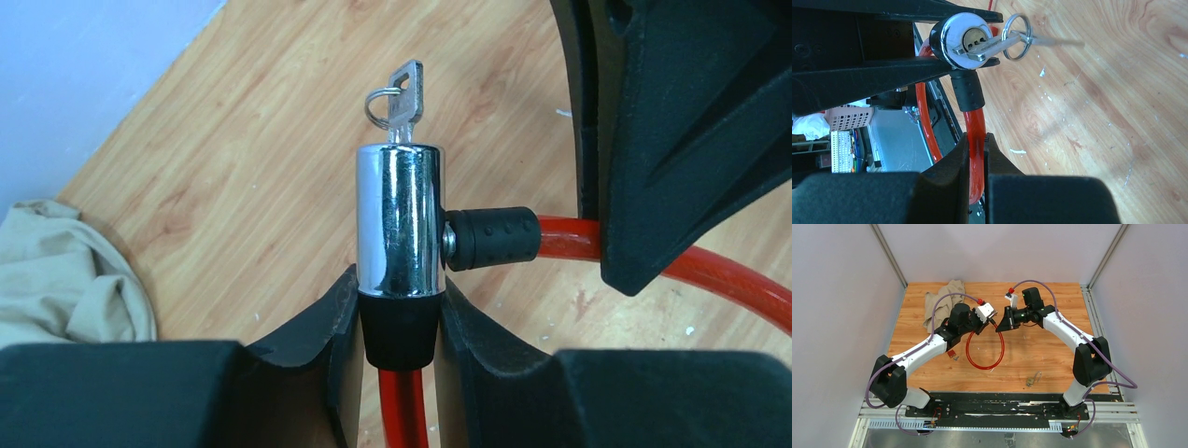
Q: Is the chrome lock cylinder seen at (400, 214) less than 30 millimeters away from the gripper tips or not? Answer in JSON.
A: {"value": false}
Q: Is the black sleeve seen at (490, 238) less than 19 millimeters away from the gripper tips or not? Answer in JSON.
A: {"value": false}
